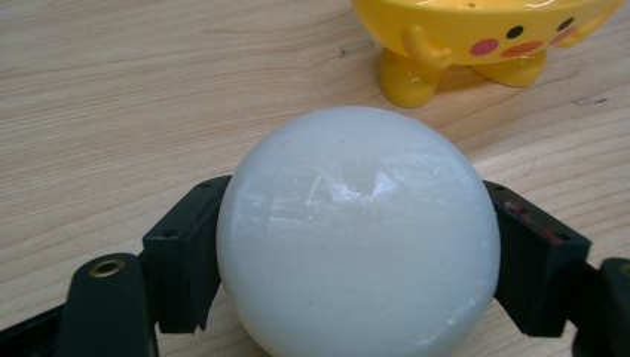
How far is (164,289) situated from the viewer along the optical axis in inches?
2.66

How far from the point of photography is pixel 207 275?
0.076 metres

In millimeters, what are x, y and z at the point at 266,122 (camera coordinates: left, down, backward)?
(24, -27, -158)

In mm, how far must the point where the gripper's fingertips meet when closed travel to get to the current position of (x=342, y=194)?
44

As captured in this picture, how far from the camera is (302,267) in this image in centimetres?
6.6

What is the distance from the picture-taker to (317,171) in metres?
0.072

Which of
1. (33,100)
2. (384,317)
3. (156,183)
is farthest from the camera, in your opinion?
(33,100)

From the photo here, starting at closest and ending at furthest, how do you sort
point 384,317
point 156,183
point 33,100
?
point 384,317, point 156,183, point 33,100

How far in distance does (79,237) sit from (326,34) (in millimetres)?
160

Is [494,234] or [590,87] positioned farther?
[590,87]

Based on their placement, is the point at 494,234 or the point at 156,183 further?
the point at 156,183

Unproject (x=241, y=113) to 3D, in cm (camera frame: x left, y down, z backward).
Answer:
(3.7, -3.2, -16.0)

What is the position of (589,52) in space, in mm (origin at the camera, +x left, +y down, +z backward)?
(-158, -73, -184)

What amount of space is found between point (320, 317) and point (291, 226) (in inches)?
0.74

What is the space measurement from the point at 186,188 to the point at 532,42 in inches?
6.06

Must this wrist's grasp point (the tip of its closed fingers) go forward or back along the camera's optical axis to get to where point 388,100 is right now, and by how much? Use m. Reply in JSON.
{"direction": "forward", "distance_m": 0.053}

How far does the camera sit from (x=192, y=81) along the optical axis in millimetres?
170

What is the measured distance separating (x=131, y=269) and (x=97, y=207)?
9.3cm

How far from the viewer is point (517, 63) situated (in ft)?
0.531

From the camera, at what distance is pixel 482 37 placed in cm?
12.1

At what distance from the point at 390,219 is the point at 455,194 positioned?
0.017 m

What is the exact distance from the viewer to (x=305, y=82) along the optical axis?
171 millimetres

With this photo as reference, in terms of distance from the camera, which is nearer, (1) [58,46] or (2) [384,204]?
(2) [384,204]

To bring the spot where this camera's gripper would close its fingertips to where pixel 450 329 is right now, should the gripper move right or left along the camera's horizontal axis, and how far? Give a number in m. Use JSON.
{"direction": "right", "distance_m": 0.017}

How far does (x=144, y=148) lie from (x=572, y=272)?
16.1 cm

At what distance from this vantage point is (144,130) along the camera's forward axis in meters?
0.155

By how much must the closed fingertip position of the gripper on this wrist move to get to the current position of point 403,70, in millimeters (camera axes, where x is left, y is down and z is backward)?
(-33, -59, -41)
